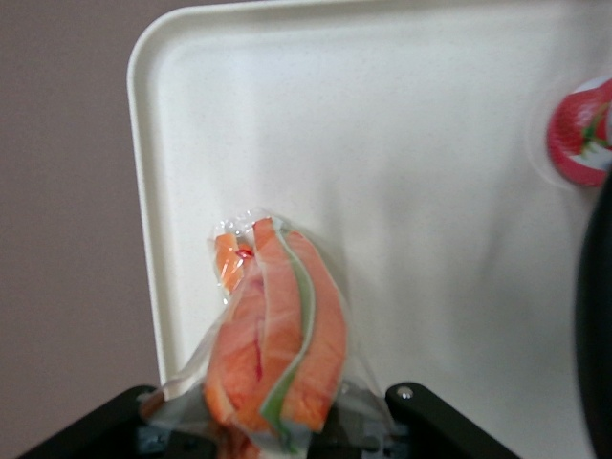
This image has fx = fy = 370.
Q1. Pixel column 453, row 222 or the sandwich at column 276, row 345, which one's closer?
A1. The closer one is the sandwich at column 276, row 345.

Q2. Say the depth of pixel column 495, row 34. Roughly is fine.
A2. Approximately 17 centimetres.

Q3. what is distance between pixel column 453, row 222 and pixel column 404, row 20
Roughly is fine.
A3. Around 10 centimetres, point to point.

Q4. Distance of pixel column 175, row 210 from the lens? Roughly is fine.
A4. I'd say 19 centimetres.

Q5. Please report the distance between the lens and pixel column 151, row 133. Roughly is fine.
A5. It's roughly 19 centimetres from the lens.

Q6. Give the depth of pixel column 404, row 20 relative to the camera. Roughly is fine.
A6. It's about 18 centimetres away.

